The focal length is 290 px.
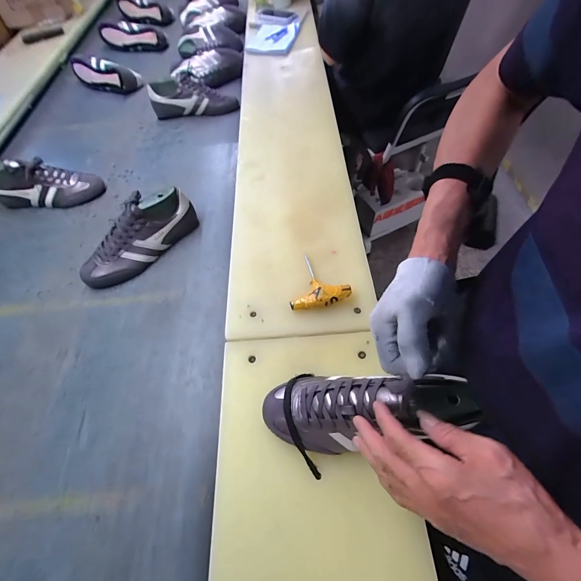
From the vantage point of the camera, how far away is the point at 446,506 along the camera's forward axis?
22.9cm

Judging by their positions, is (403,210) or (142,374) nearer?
(142,374)

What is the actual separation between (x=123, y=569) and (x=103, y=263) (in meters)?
0.512

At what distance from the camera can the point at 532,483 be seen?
215 mm

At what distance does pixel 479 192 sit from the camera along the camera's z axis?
1.059 ft

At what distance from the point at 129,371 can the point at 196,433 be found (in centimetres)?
17.4

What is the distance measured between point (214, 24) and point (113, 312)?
4.173 feet

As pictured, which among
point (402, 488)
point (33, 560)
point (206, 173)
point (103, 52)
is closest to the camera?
point (402, 488)

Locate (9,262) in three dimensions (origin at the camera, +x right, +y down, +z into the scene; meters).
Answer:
(-0.646, -0.064, 0.667)

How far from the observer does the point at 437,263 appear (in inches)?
11.05

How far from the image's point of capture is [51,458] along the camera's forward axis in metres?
0.468

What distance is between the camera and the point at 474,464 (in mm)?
230

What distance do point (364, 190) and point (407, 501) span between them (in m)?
1.180

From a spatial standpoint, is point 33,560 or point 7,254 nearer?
point 33,560

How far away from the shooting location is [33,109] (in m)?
0.955

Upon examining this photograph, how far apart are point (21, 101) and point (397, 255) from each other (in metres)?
1.533

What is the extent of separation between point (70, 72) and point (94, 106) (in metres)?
0.187

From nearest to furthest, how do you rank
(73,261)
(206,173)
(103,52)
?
(73,261), (206,173), (103,52)

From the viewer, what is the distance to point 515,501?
20.9 centimetres

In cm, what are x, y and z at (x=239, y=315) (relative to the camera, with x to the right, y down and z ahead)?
(-8.9, 4.5, 50.9)

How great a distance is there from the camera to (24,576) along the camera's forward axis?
1.312 feet

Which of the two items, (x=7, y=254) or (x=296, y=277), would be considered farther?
(x=7, y=254)

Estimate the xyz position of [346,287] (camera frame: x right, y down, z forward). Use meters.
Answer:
(0.094, -0.005, 0.493)
